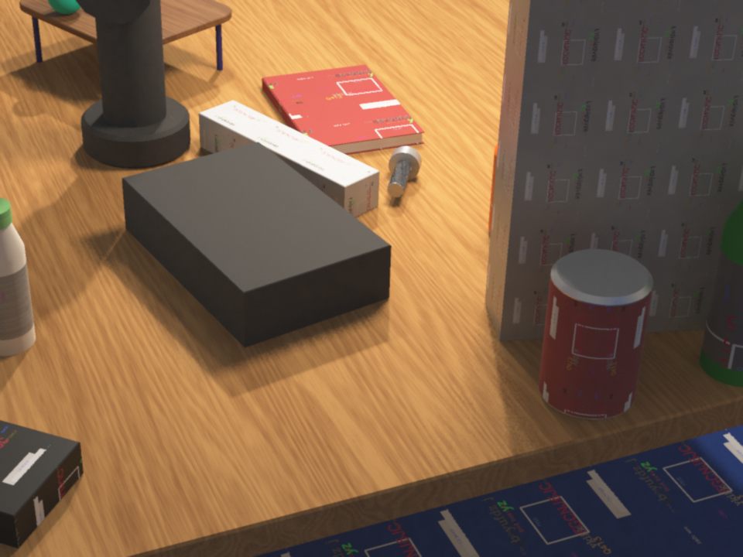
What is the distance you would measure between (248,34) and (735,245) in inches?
31.09

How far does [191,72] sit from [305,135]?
26.5 cm

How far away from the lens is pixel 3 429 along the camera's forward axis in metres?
0.986

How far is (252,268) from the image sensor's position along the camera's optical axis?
1128 millimetres

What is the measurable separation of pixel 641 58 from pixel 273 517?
0.419 meters

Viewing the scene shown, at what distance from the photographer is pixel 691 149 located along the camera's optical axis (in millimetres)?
1070

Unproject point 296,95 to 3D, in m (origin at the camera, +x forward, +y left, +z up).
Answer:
(1.495, 0.080, 0.193)

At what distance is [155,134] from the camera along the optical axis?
1364 mm

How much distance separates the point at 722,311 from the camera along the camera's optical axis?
1077 mm

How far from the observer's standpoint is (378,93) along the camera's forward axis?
150.3cm

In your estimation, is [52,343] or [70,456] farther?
[52,343]

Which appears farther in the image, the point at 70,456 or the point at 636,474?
the point at 636,474

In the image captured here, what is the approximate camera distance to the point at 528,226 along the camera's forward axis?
1.087 meters

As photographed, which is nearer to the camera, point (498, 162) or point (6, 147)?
point (498, 162)

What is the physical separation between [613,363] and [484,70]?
2.103ft

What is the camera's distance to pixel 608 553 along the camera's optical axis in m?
1.854

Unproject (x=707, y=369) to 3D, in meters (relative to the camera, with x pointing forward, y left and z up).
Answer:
(1.111, -0.263, -0.071)
